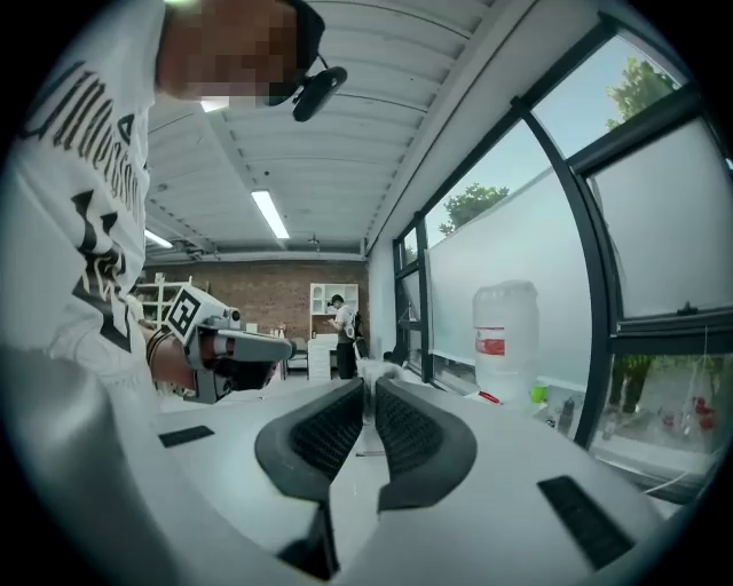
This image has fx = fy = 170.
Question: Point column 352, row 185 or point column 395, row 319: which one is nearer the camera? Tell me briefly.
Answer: The nearer one is point column 352, row 185.

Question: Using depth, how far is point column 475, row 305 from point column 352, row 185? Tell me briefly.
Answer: About 2.17 m apart.

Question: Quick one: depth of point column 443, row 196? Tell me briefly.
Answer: Somewhere near 1.72 m.

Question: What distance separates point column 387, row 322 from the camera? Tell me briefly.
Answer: That's 2.98 m.

